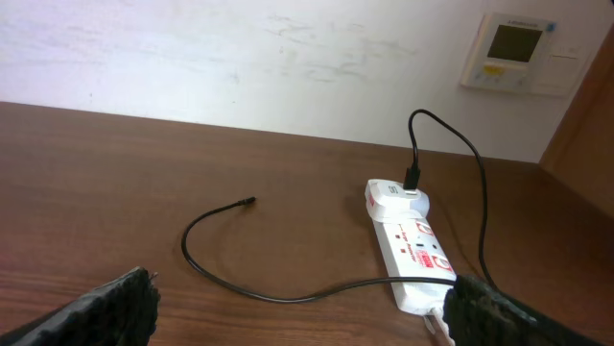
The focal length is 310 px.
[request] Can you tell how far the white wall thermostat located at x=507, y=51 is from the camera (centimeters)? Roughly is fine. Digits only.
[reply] 54
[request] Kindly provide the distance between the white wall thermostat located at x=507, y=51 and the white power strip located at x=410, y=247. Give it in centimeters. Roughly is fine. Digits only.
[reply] 43
